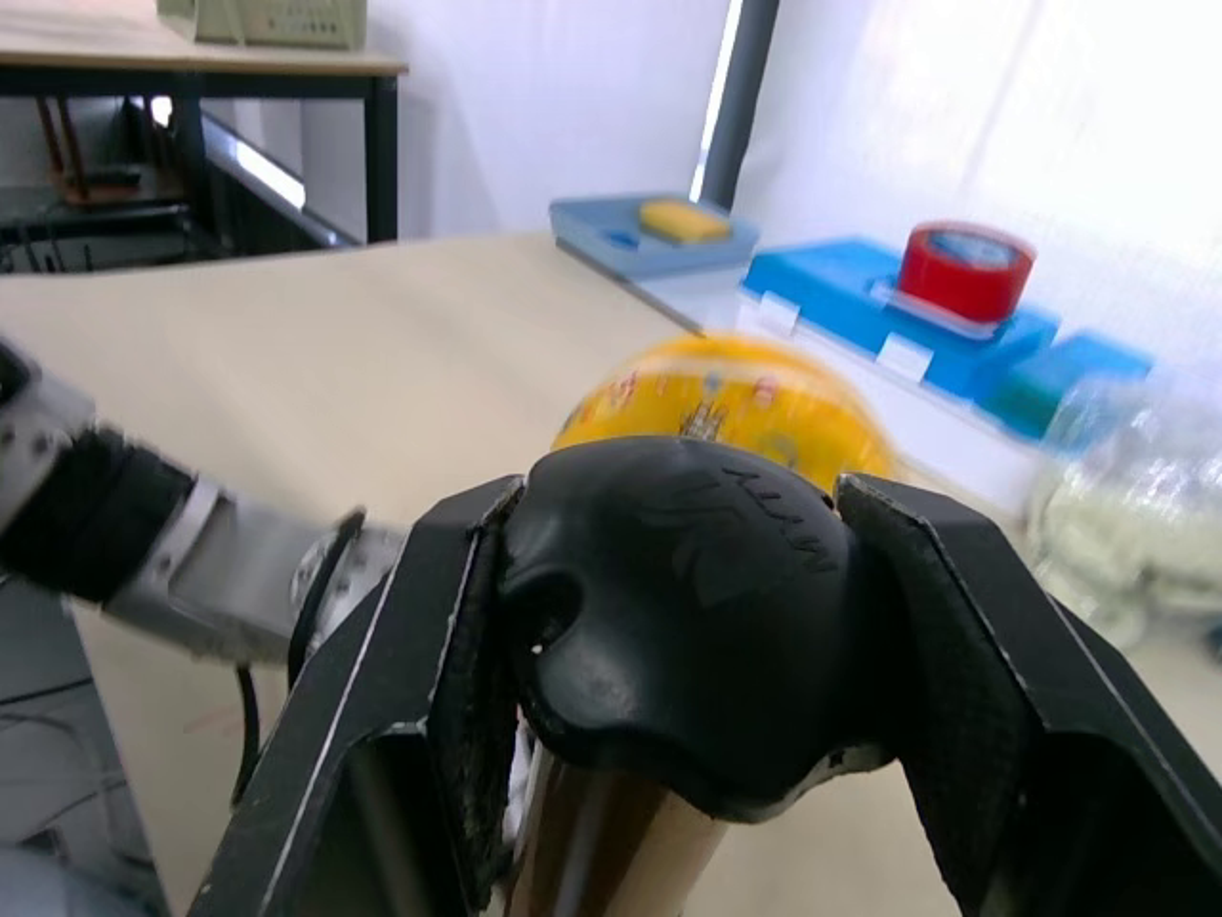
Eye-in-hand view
The black t-handle at (676, 583) appears at a camera distance of 7 cm.
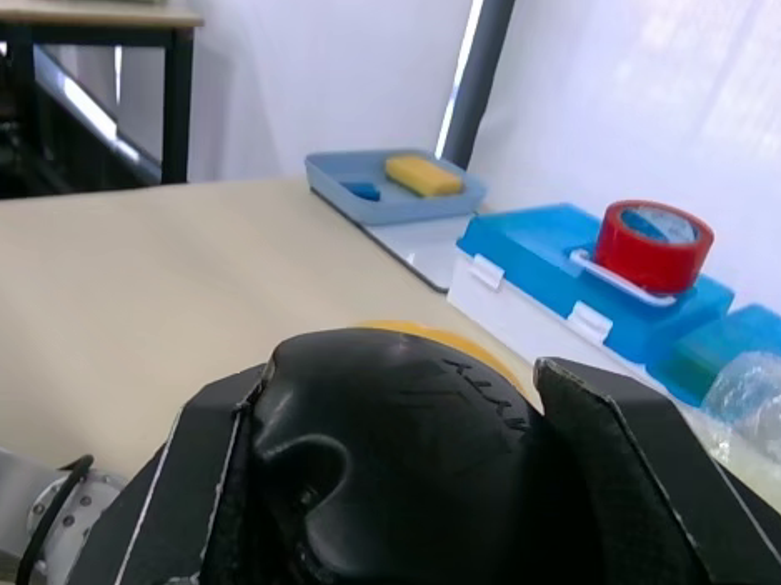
The red tape roll at (653, 249) appears at a camera distance of 56 cm.
